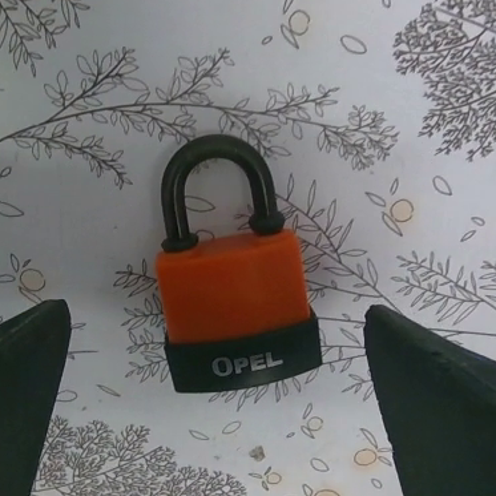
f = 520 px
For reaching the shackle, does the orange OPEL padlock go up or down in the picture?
up
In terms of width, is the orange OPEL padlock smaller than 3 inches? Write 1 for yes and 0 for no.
1
